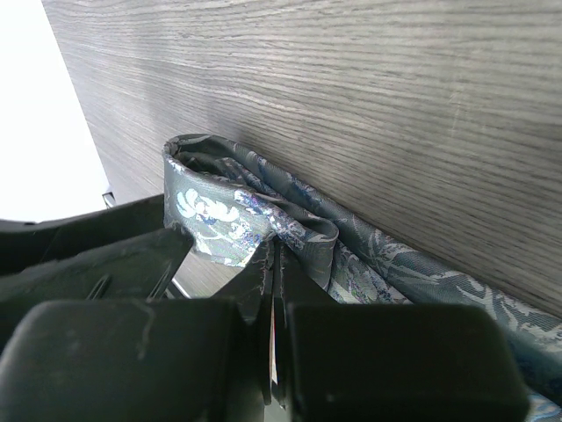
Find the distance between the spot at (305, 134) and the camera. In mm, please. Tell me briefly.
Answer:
Maybe 129 millimeters.
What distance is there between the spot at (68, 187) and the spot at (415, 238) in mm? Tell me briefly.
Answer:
Best guess: 581 millimeters.
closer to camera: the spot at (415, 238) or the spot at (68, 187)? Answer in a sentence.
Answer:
The spot at (415, 238) is in front.
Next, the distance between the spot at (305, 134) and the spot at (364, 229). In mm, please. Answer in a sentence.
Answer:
That's roughly 41 millimeters.
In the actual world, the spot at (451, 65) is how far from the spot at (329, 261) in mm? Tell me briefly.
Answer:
73 millimeters
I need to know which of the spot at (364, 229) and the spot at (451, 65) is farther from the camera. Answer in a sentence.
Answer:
The more distant is the spot at (364, 229).
